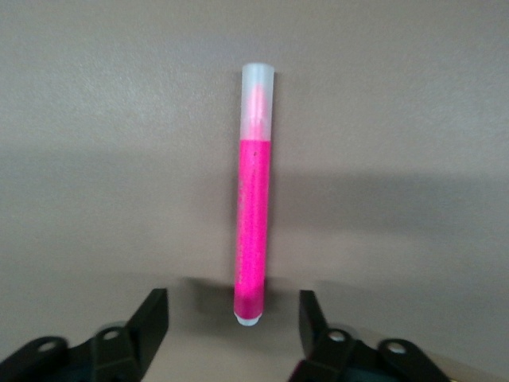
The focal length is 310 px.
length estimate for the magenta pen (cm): 13.2
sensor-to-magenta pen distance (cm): 14.6
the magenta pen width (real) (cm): 1.5
